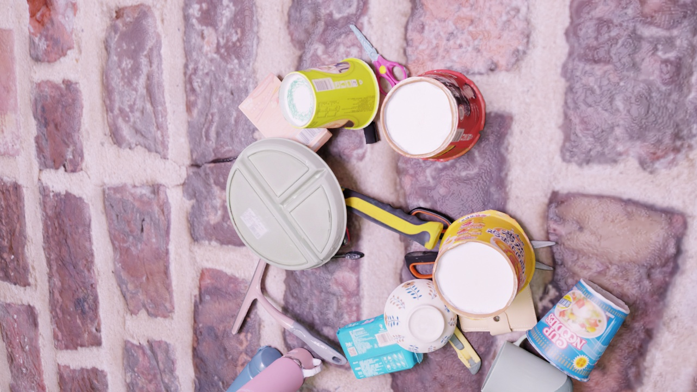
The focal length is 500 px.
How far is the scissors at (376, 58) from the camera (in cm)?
77.3
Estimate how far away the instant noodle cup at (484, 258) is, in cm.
68.8
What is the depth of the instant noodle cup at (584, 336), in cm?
67.7
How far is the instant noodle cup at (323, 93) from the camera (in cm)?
74.6
